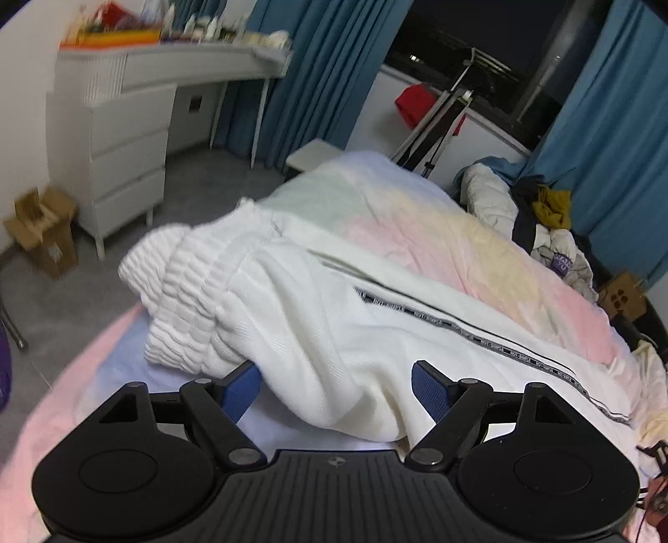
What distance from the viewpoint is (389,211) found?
571 mm

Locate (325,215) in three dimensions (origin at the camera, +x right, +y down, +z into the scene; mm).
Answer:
(-16, -121, 485)

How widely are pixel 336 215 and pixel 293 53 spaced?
5.160 feet

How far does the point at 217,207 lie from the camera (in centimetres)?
147.4

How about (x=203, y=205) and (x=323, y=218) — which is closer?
(x=323, y=218)

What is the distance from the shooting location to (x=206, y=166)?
1.698 metres

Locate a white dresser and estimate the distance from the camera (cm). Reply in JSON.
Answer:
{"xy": [121, 138], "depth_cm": 77.2}

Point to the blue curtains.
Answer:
(605, 104)

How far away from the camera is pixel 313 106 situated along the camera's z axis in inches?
62.75

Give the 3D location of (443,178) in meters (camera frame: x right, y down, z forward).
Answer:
(0.627, -0.659, 1.657)

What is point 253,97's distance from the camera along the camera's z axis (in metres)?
1.632

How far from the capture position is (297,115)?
166.6 cm

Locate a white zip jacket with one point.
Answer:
(342, 309)

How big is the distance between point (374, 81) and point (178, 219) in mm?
1311

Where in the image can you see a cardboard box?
[45,233]

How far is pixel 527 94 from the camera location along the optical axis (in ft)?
4.230

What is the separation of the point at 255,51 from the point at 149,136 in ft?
2.155

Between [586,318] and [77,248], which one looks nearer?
[586,318]

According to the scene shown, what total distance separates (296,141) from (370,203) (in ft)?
4.782

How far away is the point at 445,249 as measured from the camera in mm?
570

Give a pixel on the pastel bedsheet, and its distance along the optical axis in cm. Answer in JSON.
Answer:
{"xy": [439, 225], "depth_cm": 61.5}

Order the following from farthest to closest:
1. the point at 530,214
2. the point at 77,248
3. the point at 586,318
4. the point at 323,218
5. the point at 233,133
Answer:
the point at 233,133 > the point at 530,214 > the point at 77,248 > the point at 586,318 > the point at 323,218
